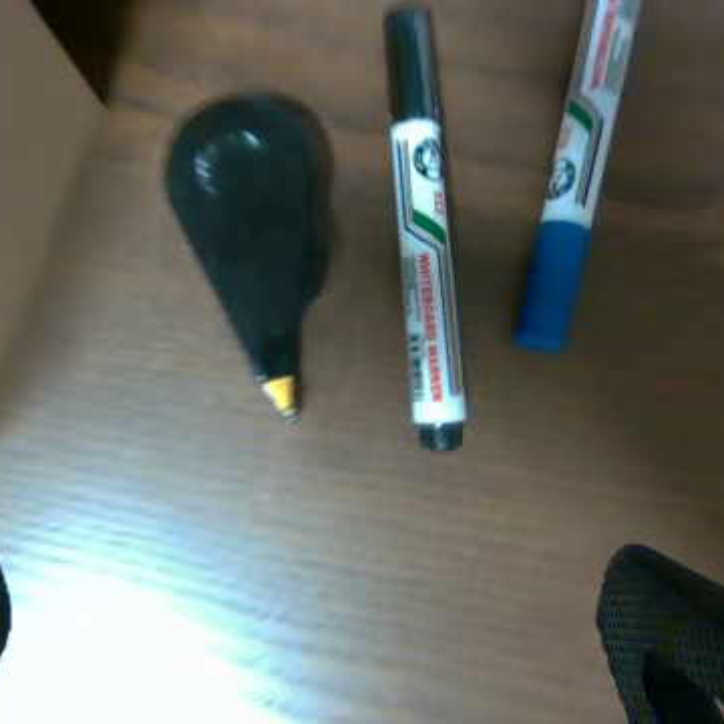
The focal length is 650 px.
Give me the in-plane correction for aiming the gripper at the black cap at (411,101). (in inches) Answer in JSON. Count right and up as positive.

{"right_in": 1.4, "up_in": 2.4}

Is the blue-capped whiteboard marker at (568,224) to your left, gripper-wise? Answer in JSON.

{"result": false}

How far does the hand have to reach forward to get level with the black cap at (411,101)? (in inches) Answer in JSON.

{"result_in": 5.7}

If the end effector travels 9 inches straight along where it's pointed, does it stop short of the blue-capped whiteboard marker at (568,224)? Answer in JSON.

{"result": false}

